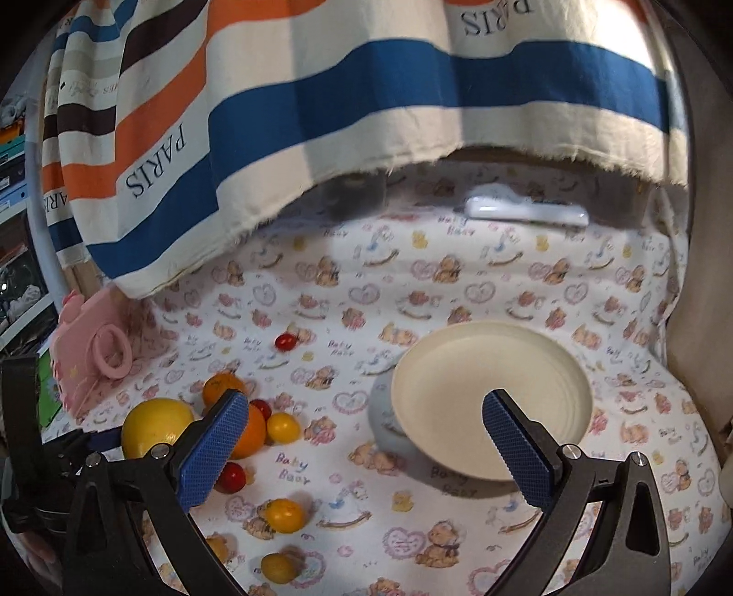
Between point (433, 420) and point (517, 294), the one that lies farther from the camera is point (517, 294).
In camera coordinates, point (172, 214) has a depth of 265 millimetres.
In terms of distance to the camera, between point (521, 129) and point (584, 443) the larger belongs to point (521, 129).
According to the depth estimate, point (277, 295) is 344 millimetres from the camera.
